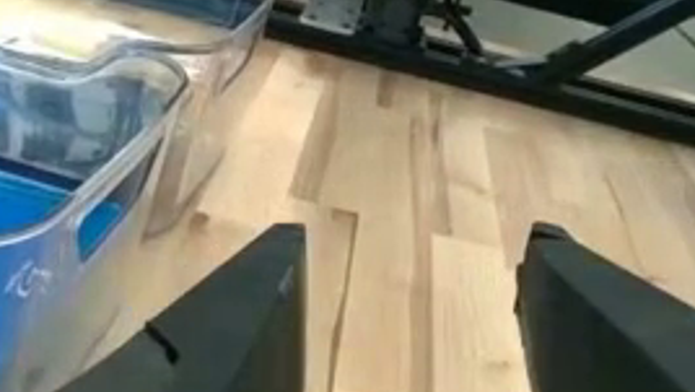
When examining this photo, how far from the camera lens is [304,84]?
55.9 cm

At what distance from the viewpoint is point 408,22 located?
67.9cm

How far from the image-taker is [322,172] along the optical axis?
0.462m

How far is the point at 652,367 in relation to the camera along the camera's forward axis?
0.072 metres

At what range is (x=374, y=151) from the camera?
19.73 inches

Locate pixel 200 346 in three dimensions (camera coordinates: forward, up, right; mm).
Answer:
(73, -13, -13)

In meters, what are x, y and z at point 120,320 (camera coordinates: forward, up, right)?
(0.325, -0.047, -0.086)

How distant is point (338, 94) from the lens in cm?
56.0

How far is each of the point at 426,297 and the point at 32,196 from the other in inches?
7.14

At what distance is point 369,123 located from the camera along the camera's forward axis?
21.14 inches

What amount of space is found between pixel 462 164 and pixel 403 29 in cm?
19.6

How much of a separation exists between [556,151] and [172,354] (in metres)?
0.528

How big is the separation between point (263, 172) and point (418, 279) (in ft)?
0.335

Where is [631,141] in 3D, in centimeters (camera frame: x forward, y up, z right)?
(63.2, 4.2, 21.4)

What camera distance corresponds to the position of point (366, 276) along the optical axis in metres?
0.391

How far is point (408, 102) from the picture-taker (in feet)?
1.902

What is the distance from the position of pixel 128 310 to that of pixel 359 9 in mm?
426

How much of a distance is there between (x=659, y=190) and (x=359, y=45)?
24.6cm
